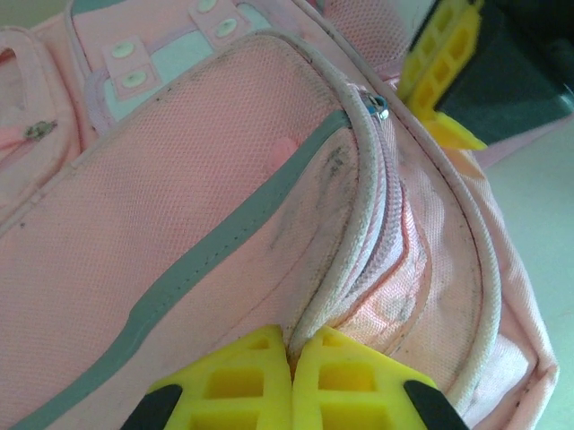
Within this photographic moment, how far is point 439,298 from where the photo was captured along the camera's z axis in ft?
0.363

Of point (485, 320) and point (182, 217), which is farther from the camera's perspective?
point (182, 217)

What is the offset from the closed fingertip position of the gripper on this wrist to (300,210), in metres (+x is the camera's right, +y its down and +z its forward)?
(0.002, -0.035, 0.016)

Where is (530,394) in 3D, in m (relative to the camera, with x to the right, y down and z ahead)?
(0.091, 0.068, 0.130)

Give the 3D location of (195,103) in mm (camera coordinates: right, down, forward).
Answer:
(-38, -45, 144)

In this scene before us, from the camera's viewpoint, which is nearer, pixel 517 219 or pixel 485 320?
pixel 485 320

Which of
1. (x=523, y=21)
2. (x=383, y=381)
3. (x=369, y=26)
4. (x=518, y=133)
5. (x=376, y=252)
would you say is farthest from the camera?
(x=369, y=26)

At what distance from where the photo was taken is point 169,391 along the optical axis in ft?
0.200

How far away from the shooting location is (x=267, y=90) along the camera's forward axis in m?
0.133

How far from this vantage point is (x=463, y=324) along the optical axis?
10.8cm

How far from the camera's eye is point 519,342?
0.134m

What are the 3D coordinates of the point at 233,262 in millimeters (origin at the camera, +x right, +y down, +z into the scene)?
(-19, 17, 124)

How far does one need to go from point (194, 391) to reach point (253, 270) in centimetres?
5.7

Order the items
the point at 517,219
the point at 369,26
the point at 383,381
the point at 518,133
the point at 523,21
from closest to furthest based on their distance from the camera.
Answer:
1. the point at 383,381
2. the point at 523,21
3. the point at 518,133
4. the point at 369,26
5. the point at 517,219

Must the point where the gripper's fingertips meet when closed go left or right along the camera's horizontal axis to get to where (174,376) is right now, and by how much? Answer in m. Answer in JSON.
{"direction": "left", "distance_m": 0.023}

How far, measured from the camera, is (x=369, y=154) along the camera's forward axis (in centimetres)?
9.6

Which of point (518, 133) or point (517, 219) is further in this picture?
point (517, 219)

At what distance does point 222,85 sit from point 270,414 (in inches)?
4.78

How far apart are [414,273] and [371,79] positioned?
0.288 ft

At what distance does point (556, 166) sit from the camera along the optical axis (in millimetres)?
254

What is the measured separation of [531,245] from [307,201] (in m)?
0.211

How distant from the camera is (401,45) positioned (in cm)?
20.5

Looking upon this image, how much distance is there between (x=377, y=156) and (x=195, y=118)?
3.20 inches

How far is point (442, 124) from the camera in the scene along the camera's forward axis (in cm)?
14.5

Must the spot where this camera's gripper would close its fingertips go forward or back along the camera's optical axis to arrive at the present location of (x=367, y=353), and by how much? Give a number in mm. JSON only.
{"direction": "back", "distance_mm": 19}

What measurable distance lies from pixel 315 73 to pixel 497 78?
6.7cm

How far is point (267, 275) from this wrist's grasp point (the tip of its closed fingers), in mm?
25
